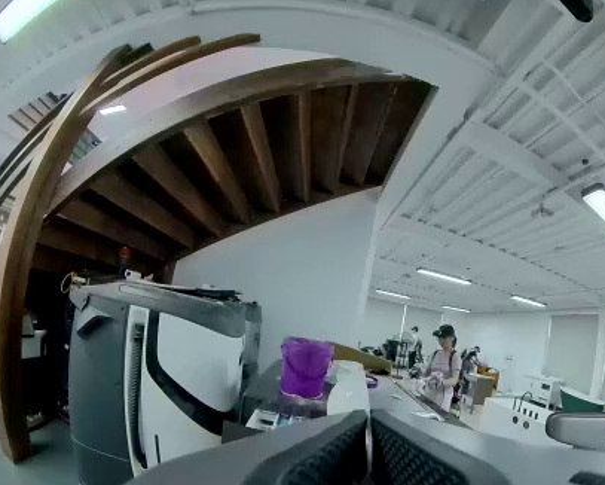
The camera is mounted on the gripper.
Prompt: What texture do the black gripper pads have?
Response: They have a grid-like pattern of small raised or recessed cells.

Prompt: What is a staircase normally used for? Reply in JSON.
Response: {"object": "staircase", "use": "walking up or down between floors"}

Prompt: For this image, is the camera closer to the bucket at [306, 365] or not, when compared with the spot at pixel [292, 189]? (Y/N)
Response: Y.

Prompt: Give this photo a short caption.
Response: Workshop beneath a curved wooden staircase

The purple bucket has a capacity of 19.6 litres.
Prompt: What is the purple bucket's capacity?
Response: 19.6 litres

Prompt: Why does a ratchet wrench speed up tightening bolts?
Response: It turns the bolt in one direction and swings back freely, so you don't have to lift it off and reposition it.

